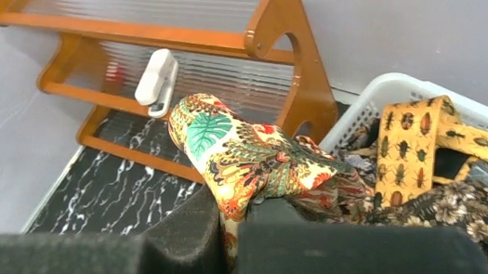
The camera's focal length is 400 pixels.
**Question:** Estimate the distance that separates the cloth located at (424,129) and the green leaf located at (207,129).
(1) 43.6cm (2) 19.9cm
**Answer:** 1

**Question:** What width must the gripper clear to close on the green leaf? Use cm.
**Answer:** 1.4cm

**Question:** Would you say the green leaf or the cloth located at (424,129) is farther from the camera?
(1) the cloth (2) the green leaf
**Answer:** 1

